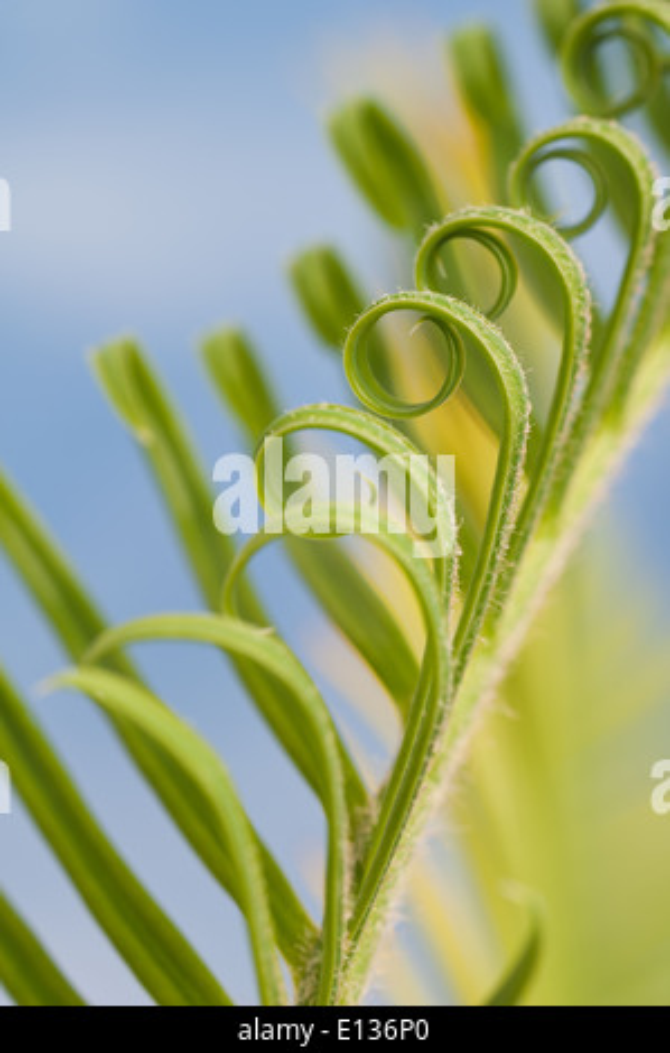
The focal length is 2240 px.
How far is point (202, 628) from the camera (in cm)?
17.9
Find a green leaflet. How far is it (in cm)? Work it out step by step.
Position in the image: (196, 518)
Opposite edges: (119, 343), (312, 783)
Size in pixels = √((312 - 119)² + (783 - 343)²) = 480 px
Actual size ≈ 5.0 cm
Depth = focal length × actual size / size in pixels = 2240 × 5.0 / 480 = 23.3 cm
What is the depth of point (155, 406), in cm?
23.4
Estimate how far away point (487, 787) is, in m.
0.256
